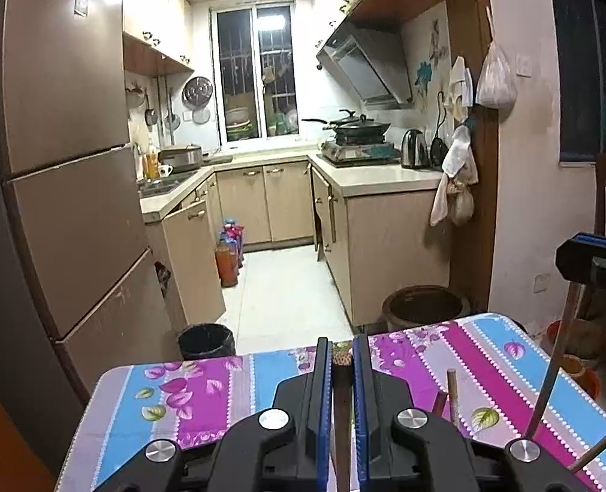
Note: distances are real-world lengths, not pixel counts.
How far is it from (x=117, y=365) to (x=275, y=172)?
232.7cm

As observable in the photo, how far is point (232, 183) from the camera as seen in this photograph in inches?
117.35

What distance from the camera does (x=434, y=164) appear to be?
1786mm

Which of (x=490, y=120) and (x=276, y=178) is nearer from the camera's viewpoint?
(x=490, y=120)

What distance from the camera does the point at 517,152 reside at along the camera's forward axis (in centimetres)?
126.5

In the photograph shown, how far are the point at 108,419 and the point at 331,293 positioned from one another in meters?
1.934

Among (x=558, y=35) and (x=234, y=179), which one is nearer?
(x=558, y=35)

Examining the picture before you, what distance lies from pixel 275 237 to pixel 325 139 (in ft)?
3.169

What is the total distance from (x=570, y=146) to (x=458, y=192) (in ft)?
2.175

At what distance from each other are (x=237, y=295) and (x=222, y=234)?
549mm

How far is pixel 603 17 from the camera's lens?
1158 millimetres

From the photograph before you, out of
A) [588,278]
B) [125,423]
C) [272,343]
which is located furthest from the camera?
[272,343]

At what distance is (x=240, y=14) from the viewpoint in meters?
2.973

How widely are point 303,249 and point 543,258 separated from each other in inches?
79.69

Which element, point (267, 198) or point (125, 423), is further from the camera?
point (267, 198)

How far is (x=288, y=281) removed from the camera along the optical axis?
8.493 ft

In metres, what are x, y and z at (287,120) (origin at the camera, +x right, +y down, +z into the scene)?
(-0.165, -1.200, 3.409)

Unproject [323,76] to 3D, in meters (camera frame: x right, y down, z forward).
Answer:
(0.160, -1.546, 3.119)

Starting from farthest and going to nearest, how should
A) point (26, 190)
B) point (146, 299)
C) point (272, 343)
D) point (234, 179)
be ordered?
point (234, 179)
point (272, 343)
point (146, 299)
point (26, 190)

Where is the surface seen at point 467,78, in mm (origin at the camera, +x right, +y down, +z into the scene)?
(634, -668, 1241)

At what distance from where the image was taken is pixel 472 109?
4.222ft

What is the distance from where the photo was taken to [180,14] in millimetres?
2419

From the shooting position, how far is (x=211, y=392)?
539 mm
